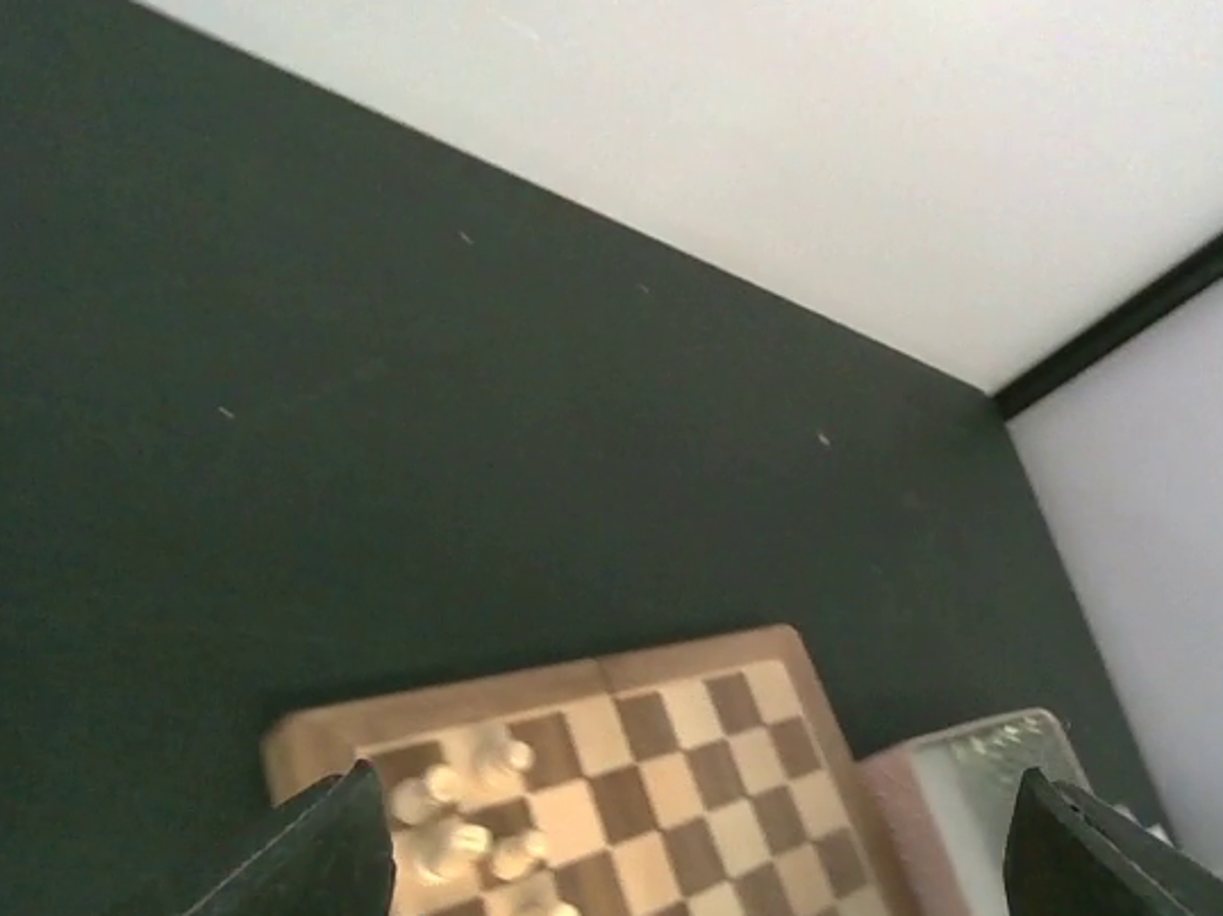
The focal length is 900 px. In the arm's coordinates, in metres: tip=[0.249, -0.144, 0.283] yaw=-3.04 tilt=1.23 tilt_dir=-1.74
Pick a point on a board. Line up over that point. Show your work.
Board: at (721, 855)
Going straight down, the gripper lands: below the picture
Error right in the picture ~ 0.199 m
Error up in the picture ~ 0.106 m
Picture right, in the arm's axes = (cos(yaw), sin(yaw)) = (cos(-3.04), sin(-3.04)) = (-0.995, -0.101)
Picture up, in the arm's axes = (-sin(yaw), cos(yaw)) = (0.101, -0.995)
Move = error right * picture right + error up * picture up = 0.199 * (-0.995, -0.101) + 0.106 * (0.101, -0.995) = (-0.187, -0.126) m
New position = tip + move = (0.249, -0.144) + (-0.187, -0.126) = (0.062, -0.270) m
Length of the move = sqrt((-0.187)**2 + (-0.126)**2) = 0.225 m
Lined up before the move (within 0.02 m)? 0.225 >= 0.02, so no
